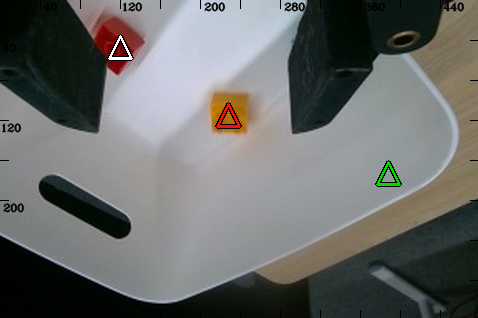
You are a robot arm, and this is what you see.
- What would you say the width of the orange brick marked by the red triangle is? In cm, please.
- 3.2 centimeters.
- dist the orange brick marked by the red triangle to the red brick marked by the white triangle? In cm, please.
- 10.4 centimeters.
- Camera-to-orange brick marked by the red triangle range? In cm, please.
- 30.5 centimeters.
